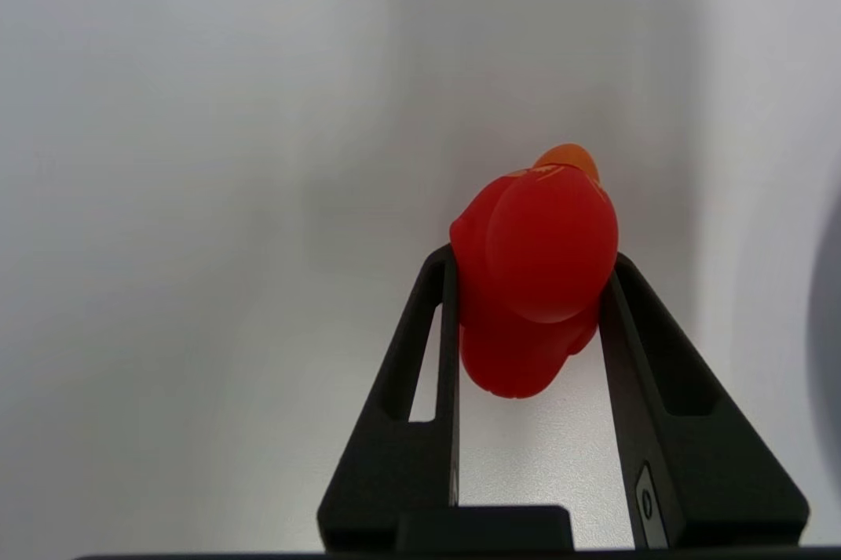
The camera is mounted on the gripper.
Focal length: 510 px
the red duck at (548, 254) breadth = 3.3 cm
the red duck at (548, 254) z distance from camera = 10.0 cm
